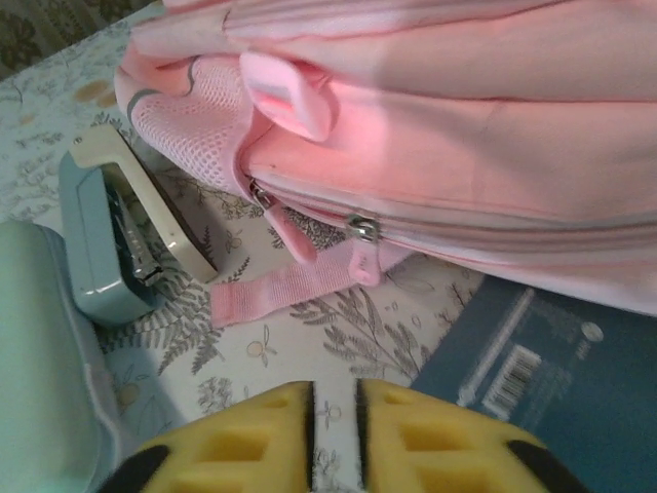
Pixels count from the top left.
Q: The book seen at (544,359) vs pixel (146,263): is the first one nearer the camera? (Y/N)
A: Y
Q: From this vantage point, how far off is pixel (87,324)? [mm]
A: 198 mm or so.
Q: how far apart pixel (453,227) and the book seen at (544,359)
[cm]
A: Around 8.0 cm.
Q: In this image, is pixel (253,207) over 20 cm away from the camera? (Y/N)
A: Y
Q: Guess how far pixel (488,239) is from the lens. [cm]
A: Roughly 12.1 cm.
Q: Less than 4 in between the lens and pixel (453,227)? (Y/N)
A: N
